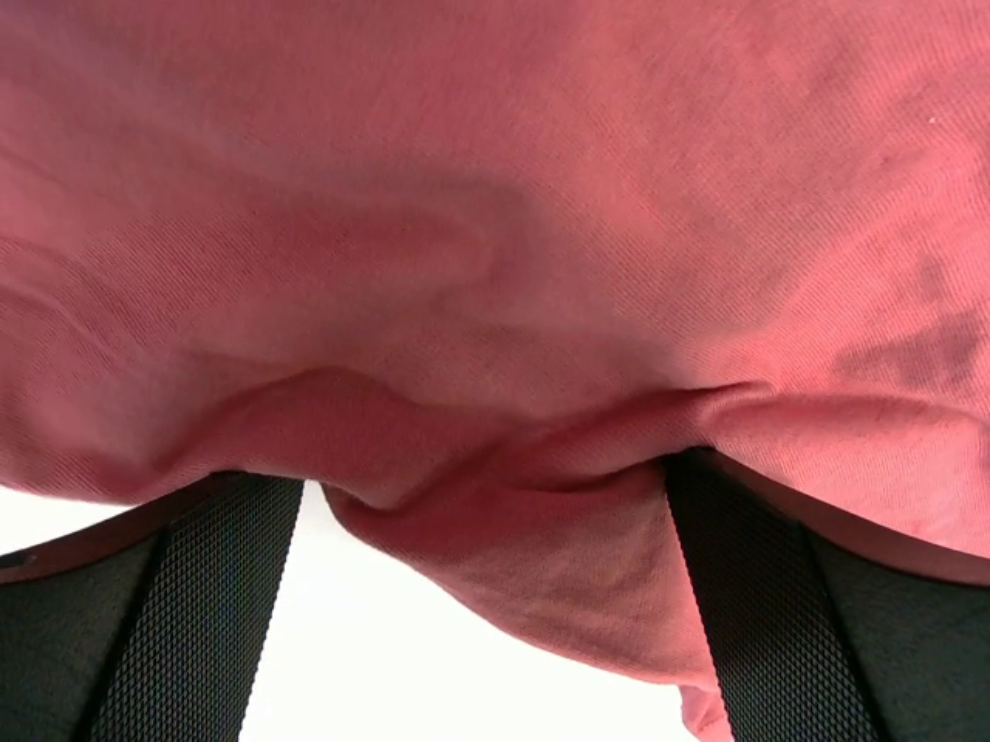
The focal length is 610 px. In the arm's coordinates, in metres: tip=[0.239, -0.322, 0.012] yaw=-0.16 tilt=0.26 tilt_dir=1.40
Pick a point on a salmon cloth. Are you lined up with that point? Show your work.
Salmon cloth: at (495, 231)
Spot straight below the gripper: (482, 448)
Gap right in the picture ≈ 0.002 m
Gap up in the picture ≈ 0.062 m
Picture right, in the arm's axes = (cos(yaw), sin(yaw)) = (cos(-0.16), sin(-0.16)) = (0.987, -0.159)
Picture up, in the arm's axes = (-sin(yaw), cos(yaw)) = (0.159, 0.987)
Move = gap right · picture right + gap up · picture up = 0.002 · (0.987, -0.159) + 0.062 · (0.159, 0.987) = (0.012, 0.061) m
Target = tip + move = (0.239, -0.322) + (0.012, 0.061) = (0.251, -0.261) m
Length of the move = √(0.012² + 0.061²) = 0.062 m
Lined up (within 0.02 m)? 0.062 ≥ 0.02, so no
